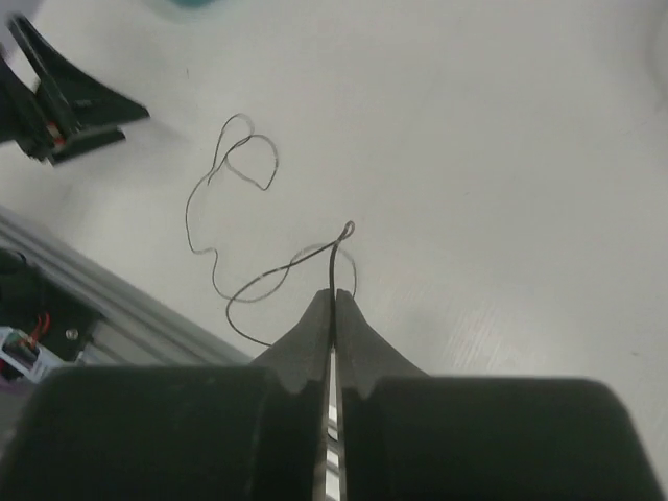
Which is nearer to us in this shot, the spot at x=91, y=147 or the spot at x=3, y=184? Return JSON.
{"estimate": "spot at x=91, y=147"}
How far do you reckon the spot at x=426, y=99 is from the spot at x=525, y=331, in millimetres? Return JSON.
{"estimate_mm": 277}
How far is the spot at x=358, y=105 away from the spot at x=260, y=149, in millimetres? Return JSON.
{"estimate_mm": 131}
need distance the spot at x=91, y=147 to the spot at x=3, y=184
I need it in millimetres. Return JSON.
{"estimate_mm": 298}
